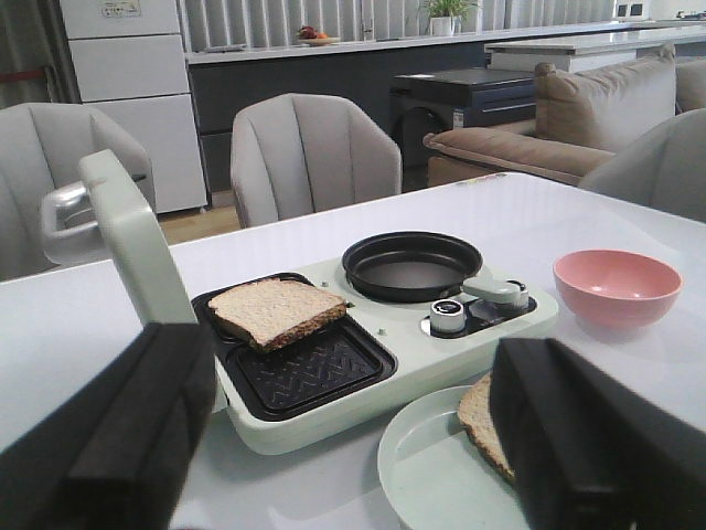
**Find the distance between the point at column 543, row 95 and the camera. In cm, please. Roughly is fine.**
approximately 205 cm

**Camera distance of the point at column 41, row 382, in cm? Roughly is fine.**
approximately 58 cm

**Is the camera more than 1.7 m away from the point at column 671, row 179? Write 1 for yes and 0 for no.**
0

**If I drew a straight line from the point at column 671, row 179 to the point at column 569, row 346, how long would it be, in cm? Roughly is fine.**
approximately 64 cm

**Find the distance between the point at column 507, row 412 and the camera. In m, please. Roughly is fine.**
approximately 0.10 m

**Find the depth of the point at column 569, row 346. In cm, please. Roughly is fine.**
approximately 60 cm

